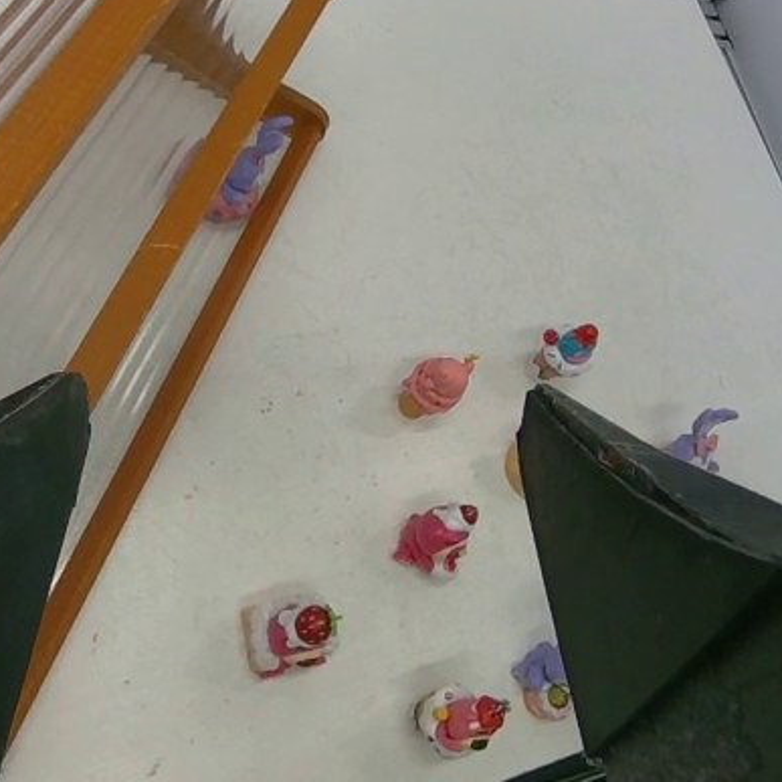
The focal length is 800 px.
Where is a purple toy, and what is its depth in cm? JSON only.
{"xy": [540, 675], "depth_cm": 53.1}
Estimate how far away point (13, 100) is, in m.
0.263
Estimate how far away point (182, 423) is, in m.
0.525
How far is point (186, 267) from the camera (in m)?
0.567
